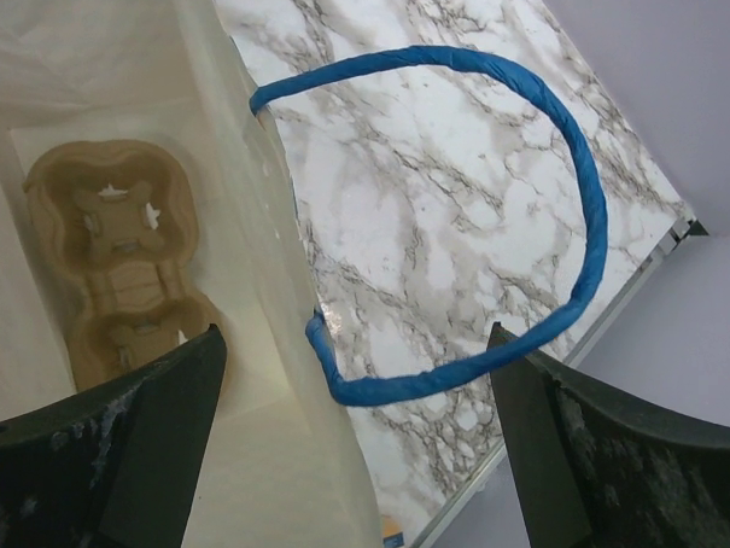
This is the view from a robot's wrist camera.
The point at (443, 355) lies at roughly 470 mm from the camera.
From the viewpoint of this photo, the point at (342, 175) is 441 mm away.
The distance between the lens and the point at (68, 170) is 346 mm.
